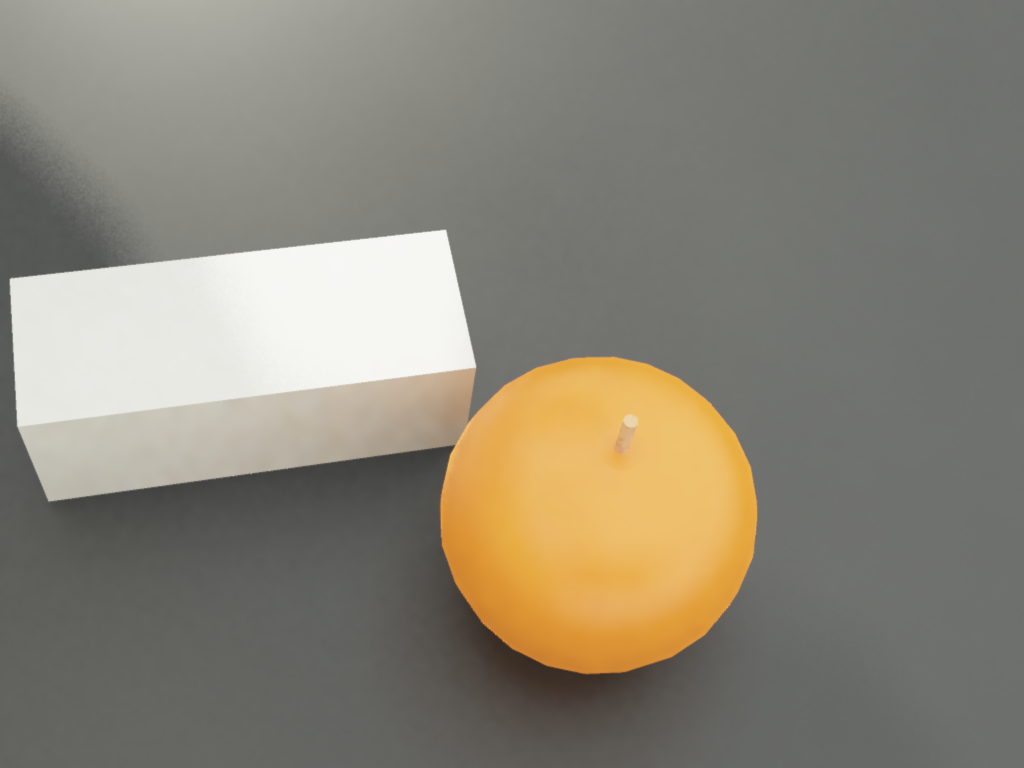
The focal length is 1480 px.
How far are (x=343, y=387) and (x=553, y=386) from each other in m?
0.044

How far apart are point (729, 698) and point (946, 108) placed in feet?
0.561

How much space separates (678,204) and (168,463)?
0.137 meters

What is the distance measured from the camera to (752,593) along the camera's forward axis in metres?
0.307

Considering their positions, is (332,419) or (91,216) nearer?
(332,419)

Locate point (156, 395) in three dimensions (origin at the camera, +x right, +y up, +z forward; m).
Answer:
(-0.067, -0.002, 0.279)

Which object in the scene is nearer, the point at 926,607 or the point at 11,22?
the point at 926,607

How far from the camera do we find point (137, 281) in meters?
0.291

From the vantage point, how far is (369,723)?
28.6cm

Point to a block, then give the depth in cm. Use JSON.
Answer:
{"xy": [240, 363], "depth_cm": 28.4}

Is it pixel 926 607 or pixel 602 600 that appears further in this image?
pixel 926 607

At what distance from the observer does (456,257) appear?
341mm

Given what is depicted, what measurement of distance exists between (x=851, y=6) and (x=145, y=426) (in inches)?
8.77

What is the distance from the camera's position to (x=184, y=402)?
279 millimetres

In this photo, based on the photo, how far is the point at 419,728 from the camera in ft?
0.939

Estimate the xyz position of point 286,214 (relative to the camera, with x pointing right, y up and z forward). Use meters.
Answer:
(-0.052, 0.039, 0.342)

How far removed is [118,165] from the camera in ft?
1.129

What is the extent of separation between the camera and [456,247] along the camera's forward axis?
0.342m
